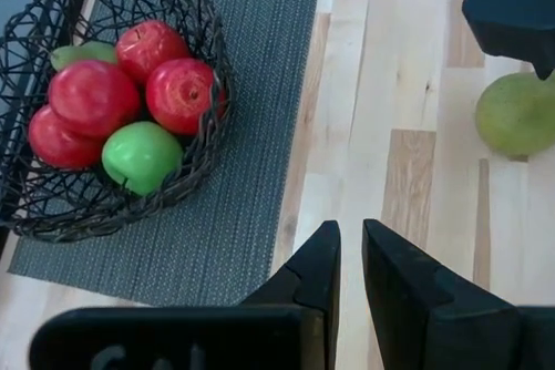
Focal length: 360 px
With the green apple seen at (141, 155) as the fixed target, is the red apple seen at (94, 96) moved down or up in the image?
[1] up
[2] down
2

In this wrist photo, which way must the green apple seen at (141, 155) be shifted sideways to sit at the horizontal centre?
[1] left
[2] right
2

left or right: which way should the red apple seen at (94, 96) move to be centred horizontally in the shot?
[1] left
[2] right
2

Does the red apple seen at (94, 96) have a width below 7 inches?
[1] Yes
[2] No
1

